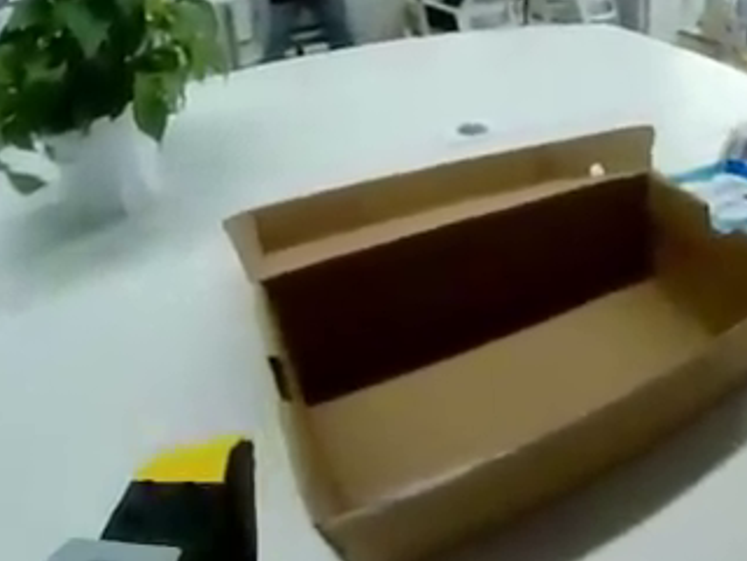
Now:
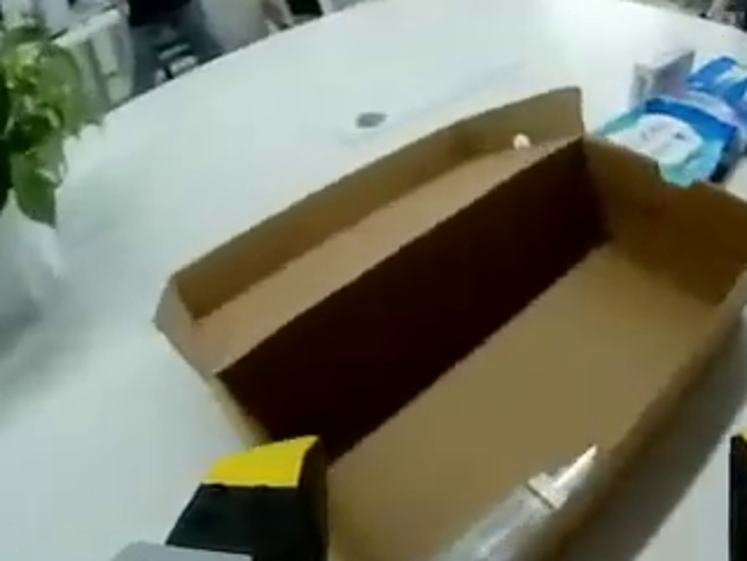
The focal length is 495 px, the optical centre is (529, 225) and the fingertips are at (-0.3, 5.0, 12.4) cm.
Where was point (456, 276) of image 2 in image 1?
[499, 265]
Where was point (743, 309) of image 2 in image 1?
out of view
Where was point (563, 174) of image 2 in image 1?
[623, 204]
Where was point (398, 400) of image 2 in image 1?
[414, 362]
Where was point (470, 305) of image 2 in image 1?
[508, 298]
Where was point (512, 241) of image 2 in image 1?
[559, 250]
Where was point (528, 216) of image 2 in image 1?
[582, 233]
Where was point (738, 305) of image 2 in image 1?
out of view
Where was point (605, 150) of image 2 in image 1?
[667, 190]
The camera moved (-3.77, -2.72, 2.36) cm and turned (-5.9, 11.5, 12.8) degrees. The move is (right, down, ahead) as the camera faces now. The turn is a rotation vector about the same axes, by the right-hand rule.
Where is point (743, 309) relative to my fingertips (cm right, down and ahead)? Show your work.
Same point in image 1: out of view, so can't triangulate
Depth ≈ 31.9 cm
Right of the camera ≈ 14.9 cm
Down from the camera ≈ 5.9 cm
From the fingertips = (right, down, depth) - fingertips = (14.9, 5.9, 31.9) - (-0.3, 5.0, 12.4) = (15.2, 0.9, 19.5) cm
Between the fingers? no
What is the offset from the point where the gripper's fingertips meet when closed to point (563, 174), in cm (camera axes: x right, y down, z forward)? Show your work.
Same point in image 1: (623, 204)
Lens distortion: small
With the camera's turn undone = (623, 204) rotated by (5.9, -11.5, -12.8) degrees = (511, 144)
Parallax in x = 511 - 563 = -52 px
Pixels from centre = 511 - 529 = -18 px
Depth = (focal length × move right - pixels from centre × move ahead) / parallax = (495 × (-3.77) - (-18) × 2.36) / (-52) = (-1866.15 - (-42.48)) / (-52) = -1823.67 / (-52) = 35.1 cm
Right of the camera = (x - centre x) × depth / focal length = (563 - 529) × 35.1 / 495 = 2.4 cm
Down from the camera = (y - centre y) × depth / focal length = (174 - 225) × 35.1 / 495 = -3.6 cm
From the fingertips = (right, down, depth) - fingertips = (2.4, -3.6, 35.1) - (-0.3, 5.0, 12.4) = (2.7, -8.6, 22.7) cm
Between the fingers? no
